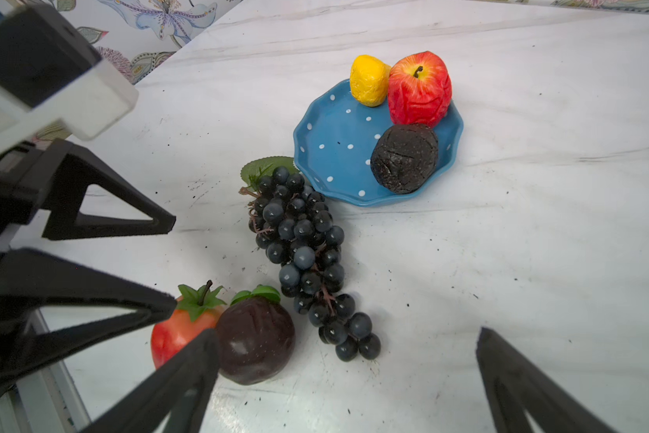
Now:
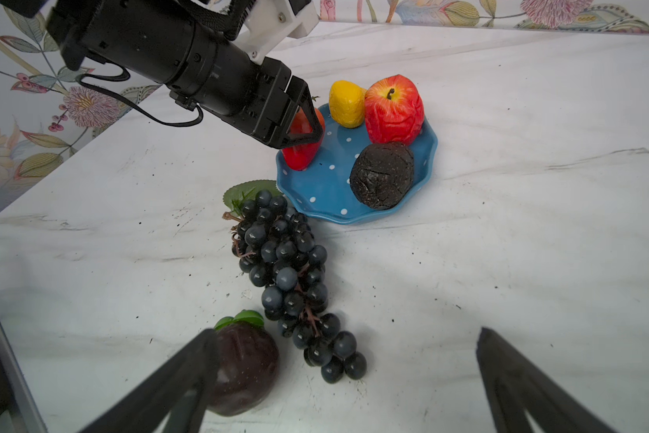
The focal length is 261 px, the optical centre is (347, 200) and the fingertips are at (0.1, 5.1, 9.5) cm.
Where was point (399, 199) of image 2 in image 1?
[420, 184]
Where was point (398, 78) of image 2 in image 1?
[427, 55]
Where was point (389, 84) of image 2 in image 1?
[417, 61]
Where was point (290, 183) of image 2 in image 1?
[307, 161]
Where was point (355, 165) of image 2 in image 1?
[377, 146]
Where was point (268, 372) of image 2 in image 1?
[285, 347]
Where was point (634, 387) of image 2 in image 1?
out of view
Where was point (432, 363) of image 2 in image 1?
[447, 349]
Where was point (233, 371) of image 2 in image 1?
[252, 344]
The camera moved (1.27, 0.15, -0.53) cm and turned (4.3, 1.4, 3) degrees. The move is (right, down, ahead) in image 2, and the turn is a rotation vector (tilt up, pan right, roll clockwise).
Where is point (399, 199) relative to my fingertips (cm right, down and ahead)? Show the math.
In image 1: (420, 184)
Lens distortion: small
Corrected for the turn = (420, 184) rotated by (-4.3, -1.4, -3) degrees = (413, 200)
Disparity in x = 413 - 399 = 14 px
Pixels from centre = 413 - 347 = 66 px
Depth = (focal length * move right - pixels from centre * move ahead) / disparity = (261 * 1.27 - 66 * (-0.53)) / 14 = (331.47 - (-34.98)) / 14 = 366.45 / 14 = 26.2 cm
Right of the camera = (x - centre x) * depth / focal length = (399 - 347) * 26.2 / 261 = 5.2 cm
Down from the camera = (y - centre y) * depth / focal length = (199 - 200) * 26.2 / 261 = -0.1 cm
From the fingertips = (right, down, depth) - fingertips = (5.2, -0.1, 26.2) - (0.1, 5.1, 9.5) = (5.1, -5.2, 16.7) cm
Between the fingers? no
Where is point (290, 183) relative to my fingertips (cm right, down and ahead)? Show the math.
In image 1: (307, 161)
Lens distortion: small
Corrected for the turn = (307, 161) rotated by (-4.3, -1.4, -3) degrees = (299, 183)
Disparity in x = 299 - 290 = 9 px, too small to triangulate
Estimated depth ~ 32.1 cm
Right of the camera = (x - centre x) * depth / focal length = (290 - 347) * 32.1 / 261 = -7.0 cm
Down from the camera = (y - centre y) * depth / focal length = (183 - 200) * 32.1 / 261 = -2.1 cm
From the fingertips = (right, down, depth) - fingertips = (-7.0, -2.1, 32.1) - (0.1, 5.1, 9.5) = (-7.1, -7.2, 22.6) cm
Between the fingers? no
